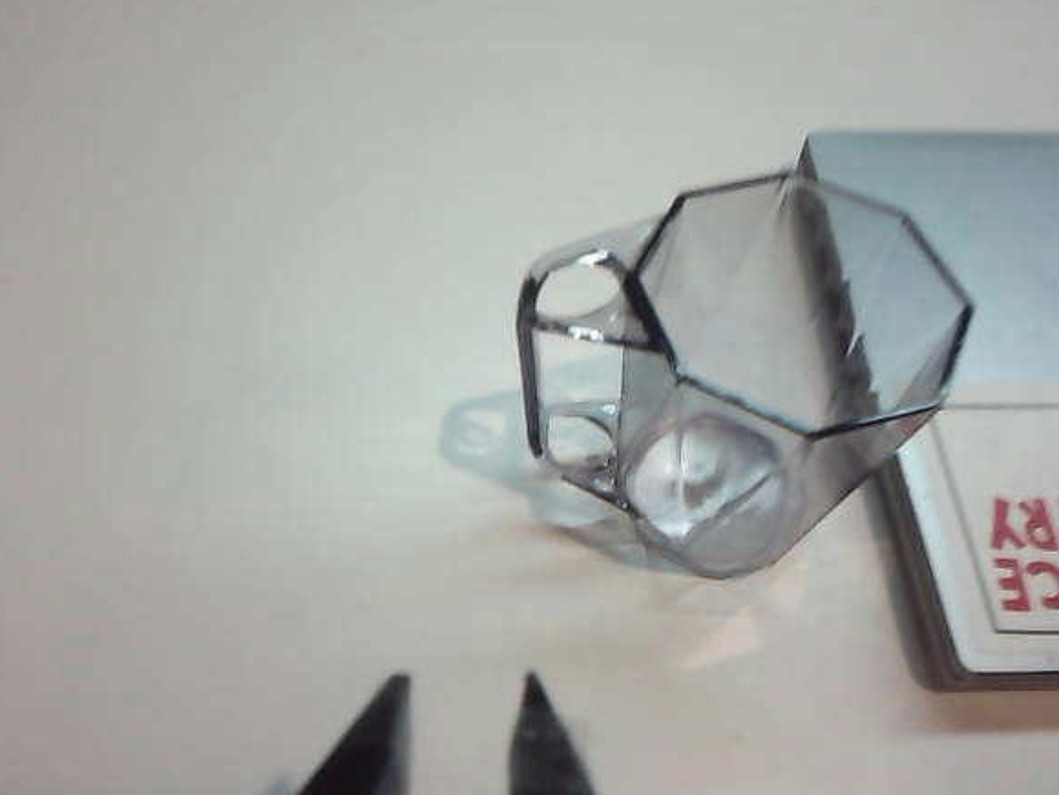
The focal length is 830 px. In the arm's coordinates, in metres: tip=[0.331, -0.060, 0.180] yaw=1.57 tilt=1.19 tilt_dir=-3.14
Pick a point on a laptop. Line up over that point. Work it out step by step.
Laptop: at (1025, 243)
Spot straight below the gripper: below the image
Error right in the image: about 0.195 m
Error up in the image: about 0.219 m
Image right, in the arm's axes = (cos(yaw), sin(yaw)) = (cos(1.57), sin(1.57)) = (0.001, 1.000)
Image up, in the arm's axes = (-sin(yaw), cos(yaw)) = (-1.000, 0.001)
Move = error right * image right + error up * image up = 0.195 * (0.001, 1.000) + 0.219 * (-1.000, 0.001) = (-0.219, 0.195) m
New position = tip + move = (0.331, -0.060) + (-0.219, 0.195) = (0.112, 0.135) m
Length of the move = sqrt((-0.219)^2 + 0.195^2) = 0.293 m
Lined up before moving (within 0.02 m)? 0.293 >= 0.02, so no
